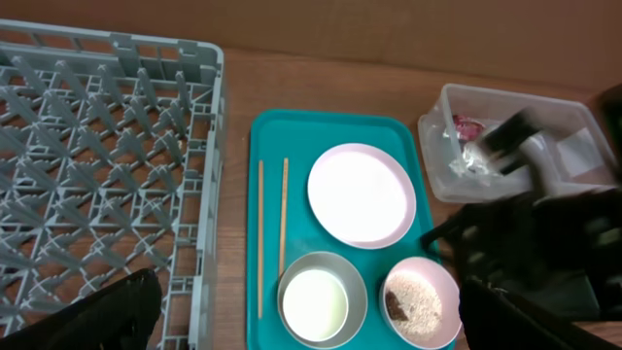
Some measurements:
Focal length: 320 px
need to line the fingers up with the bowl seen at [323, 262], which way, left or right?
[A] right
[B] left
A
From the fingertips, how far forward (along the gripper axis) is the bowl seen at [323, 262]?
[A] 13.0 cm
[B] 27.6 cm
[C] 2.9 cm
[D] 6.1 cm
B
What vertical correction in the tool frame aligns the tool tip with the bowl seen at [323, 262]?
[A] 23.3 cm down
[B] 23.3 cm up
A
